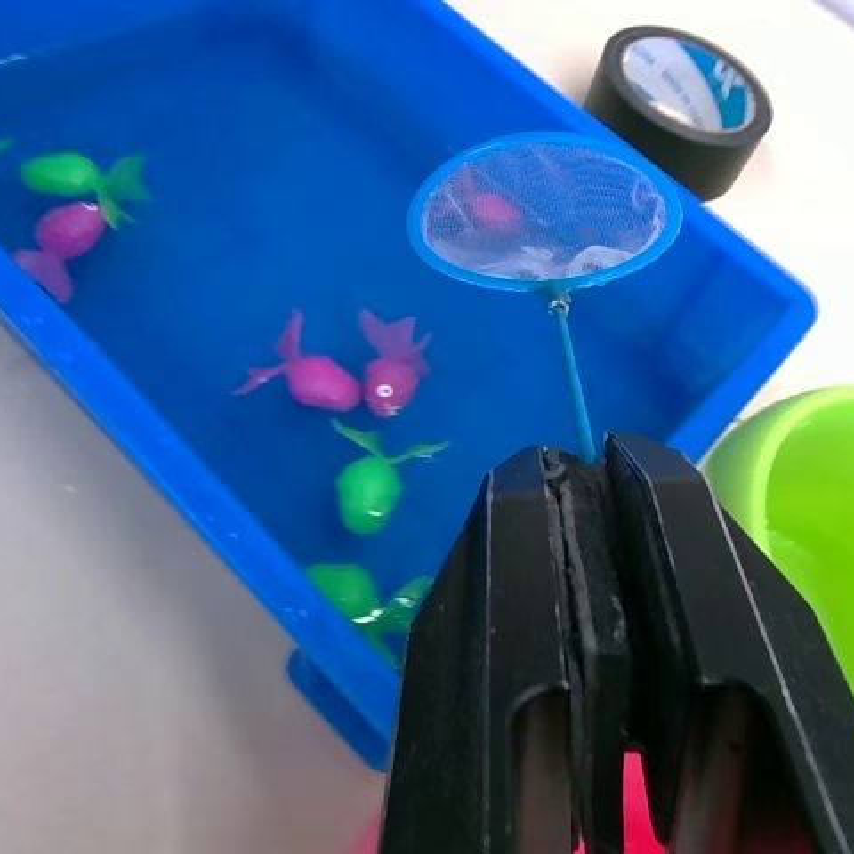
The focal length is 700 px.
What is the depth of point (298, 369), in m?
0.231
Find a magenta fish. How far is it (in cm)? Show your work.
Pixel: (394, 374)
Edges: (369, 363), (426, 363)
Span in pixels = 426 - 369 = 57 px
Real span: about 2.0 cm
Depth = focal length * real span / span in pixels = 700 * 2.0 / 57 = 24.6 cm
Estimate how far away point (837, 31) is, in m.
0.542
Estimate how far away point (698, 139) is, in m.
0.347
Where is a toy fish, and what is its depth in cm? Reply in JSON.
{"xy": [317, 381], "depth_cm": 22.9}
